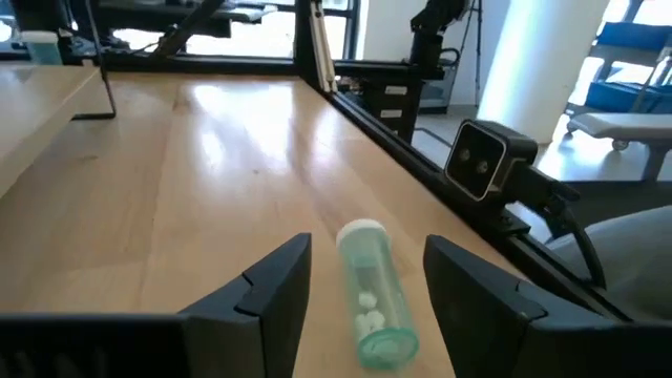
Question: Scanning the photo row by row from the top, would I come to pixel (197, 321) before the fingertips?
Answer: No.

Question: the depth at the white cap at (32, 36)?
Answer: It's about 32.7 centimeters away.

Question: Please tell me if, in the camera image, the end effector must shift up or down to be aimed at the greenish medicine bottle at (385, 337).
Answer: The answer is down.

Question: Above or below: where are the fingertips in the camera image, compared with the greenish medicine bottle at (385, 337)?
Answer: In the camera image, the fingertips are above the greenish medicine bottle at (385, 337).

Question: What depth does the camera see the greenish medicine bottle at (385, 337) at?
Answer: Maybe 12.4 centimeters.

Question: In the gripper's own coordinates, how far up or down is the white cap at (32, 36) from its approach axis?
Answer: That's 8.6 centimeters up, gripper frame.

